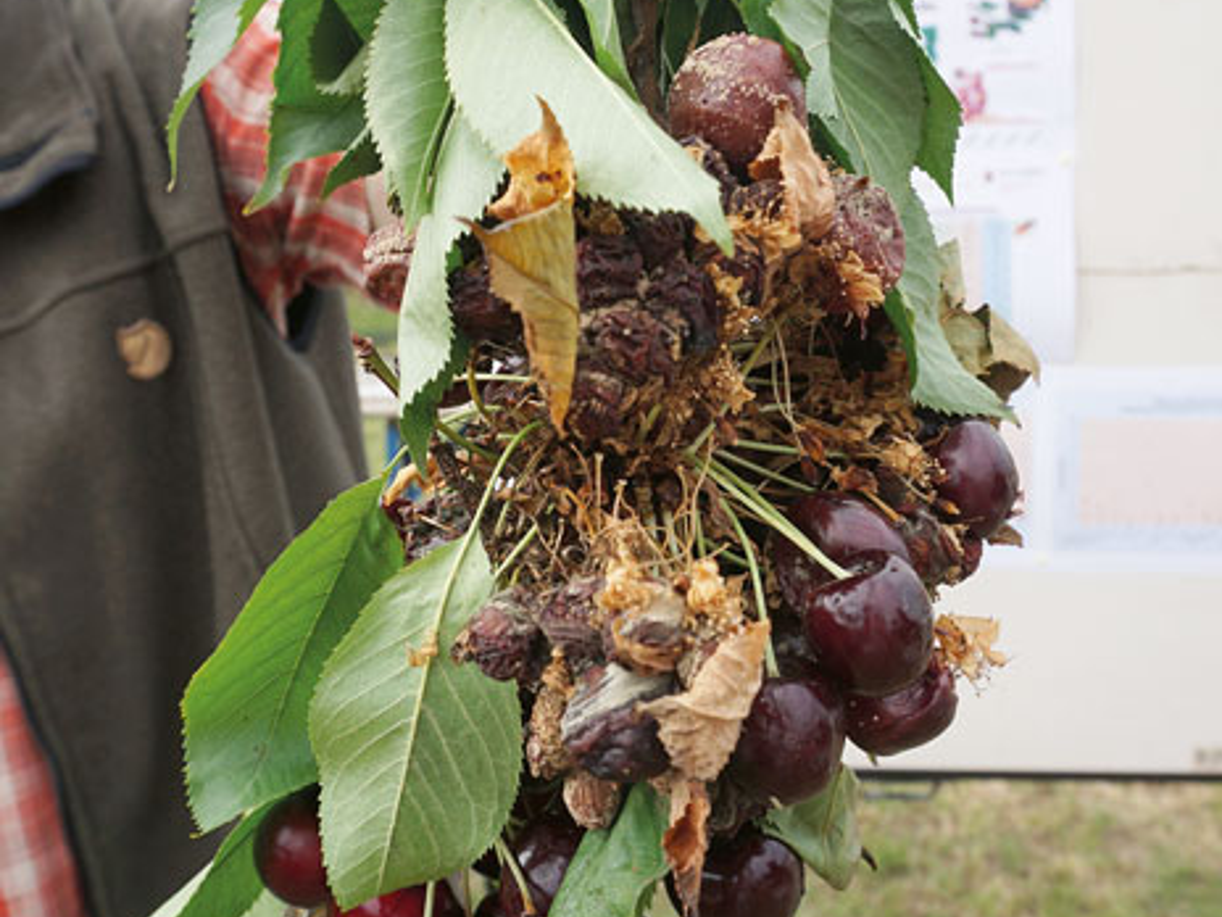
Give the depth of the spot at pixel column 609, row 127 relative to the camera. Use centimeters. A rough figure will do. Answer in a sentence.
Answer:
From the lens, the spot at pixel column 609, row 127 is about 28 centimeters away.
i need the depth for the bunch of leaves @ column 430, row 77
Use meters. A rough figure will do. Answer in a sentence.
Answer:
From where the picture was taken, the bunch of leaves @ column 430, row 77 is about 0.31 meters away.
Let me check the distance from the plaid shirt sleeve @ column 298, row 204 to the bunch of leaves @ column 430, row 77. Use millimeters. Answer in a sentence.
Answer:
The real-world distance between the plaid shirt sleeve @ column 298, row 204 and the bunch of leaves @ column 430, row 77 is approximately 277 millimeters.
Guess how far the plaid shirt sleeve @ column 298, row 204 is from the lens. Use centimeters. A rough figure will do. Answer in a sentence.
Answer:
In camera coordinates, the plaid shirt sleeve @ column 298, row 204 has a depth of 57 centimeters.
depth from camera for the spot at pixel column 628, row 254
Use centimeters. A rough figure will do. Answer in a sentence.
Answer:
The estimated depth of the spot at pixel column 628, row 254 from the camera is 28 centimeters.
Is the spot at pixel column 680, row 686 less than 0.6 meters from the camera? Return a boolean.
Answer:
True
